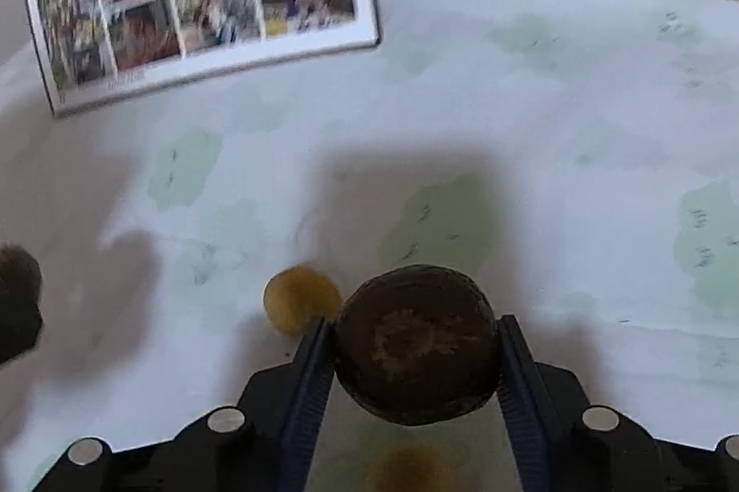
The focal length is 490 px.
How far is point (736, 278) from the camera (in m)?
0.16
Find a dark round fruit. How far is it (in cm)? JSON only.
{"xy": [415, 337], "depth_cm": 10.6}
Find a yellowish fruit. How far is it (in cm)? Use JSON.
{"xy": [302, 295], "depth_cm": 16.2}
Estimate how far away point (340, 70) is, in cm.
30.7
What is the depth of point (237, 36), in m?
0.32
